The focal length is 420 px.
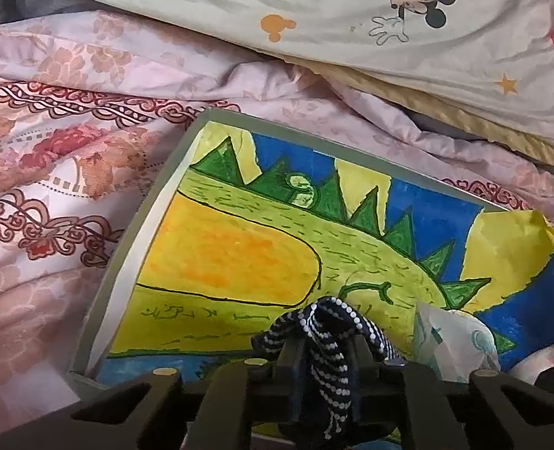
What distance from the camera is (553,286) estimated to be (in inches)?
12.73

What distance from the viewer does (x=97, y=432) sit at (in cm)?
6.5

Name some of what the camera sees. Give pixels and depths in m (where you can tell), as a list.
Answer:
- dinosaur-painted box [234, 252]: 0.289 m
- navy dotted sock [325, 363]

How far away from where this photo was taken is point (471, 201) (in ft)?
1.228

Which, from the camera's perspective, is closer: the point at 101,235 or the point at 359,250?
the point at 101,235

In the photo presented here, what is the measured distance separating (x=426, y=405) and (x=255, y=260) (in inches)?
8.59

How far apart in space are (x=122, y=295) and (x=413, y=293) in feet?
0.689

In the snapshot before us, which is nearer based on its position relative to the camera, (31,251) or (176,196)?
(31,251)

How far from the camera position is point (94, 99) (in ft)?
1.237

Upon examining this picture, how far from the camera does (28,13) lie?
1.252 ft

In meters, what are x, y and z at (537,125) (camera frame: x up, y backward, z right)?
(0.119, -0.401, 0.294)

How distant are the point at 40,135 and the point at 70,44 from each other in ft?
0.368

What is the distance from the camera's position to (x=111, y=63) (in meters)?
0.378

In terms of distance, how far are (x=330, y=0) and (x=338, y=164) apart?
174 mm

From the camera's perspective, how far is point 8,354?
0.186 meters

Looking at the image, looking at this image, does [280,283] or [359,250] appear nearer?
[280,283]

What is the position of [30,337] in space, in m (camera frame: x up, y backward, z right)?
(-0.060, -0.197, -0.140)

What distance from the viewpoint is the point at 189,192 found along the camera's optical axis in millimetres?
318
